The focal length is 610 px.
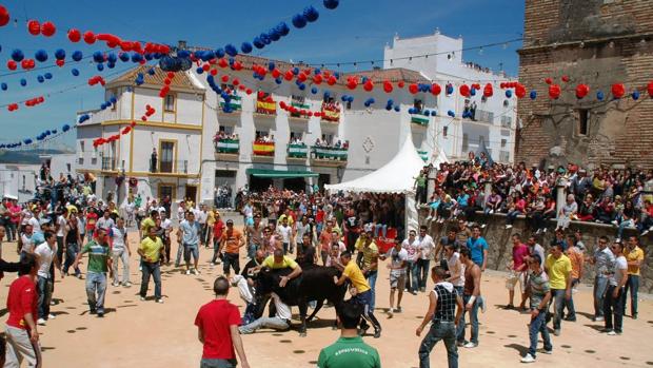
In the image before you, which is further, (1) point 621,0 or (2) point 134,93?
(2) point 134,93

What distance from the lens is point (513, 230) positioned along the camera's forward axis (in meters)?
17.5

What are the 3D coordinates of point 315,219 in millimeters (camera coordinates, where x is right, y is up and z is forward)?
(-416, -1348, 23016)

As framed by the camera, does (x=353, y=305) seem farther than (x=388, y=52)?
No

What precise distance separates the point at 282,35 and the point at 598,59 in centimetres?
1376

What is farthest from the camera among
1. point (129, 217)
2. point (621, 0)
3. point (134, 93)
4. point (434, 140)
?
point (434, 140)

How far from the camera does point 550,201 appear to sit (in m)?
16.5

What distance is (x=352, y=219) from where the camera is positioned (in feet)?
66.9

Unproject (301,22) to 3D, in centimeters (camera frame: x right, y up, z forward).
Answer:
(-43, 278, 1056)

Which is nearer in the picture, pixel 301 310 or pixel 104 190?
pixel 301 310

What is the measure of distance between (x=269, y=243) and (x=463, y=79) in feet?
114

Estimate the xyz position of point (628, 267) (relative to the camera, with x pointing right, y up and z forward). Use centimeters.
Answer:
(552, -152, 1119)

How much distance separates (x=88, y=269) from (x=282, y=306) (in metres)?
3.29

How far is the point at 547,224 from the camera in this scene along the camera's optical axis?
16.6 metres

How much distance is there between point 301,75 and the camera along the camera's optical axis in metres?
17.8

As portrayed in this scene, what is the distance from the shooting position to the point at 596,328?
35.5 ft

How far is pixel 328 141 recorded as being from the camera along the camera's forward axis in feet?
140

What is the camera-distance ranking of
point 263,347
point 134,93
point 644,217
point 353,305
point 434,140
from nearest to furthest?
1. point 353,305
2. point 263,347
3. point 644,217
4. point 134,93
5. point 434,140

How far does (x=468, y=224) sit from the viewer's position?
18047mm

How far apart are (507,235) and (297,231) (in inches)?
253

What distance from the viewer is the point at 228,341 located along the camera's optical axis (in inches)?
217

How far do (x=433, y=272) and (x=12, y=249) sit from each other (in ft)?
52.3

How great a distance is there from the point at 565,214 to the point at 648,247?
7.04ft
